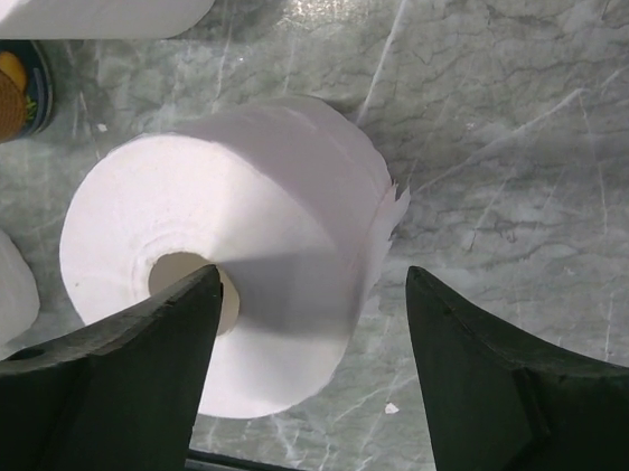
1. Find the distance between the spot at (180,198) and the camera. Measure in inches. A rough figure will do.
About 5 in.
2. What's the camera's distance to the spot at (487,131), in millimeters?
About 197 mm.
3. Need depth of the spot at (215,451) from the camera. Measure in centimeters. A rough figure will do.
About 35 cm.
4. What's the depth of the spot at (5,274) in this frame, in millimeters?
About 303 mm.
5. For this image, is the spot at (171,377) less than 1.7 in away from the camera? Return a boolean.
False
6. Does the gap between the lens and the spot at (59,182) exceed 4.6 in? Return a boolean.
True
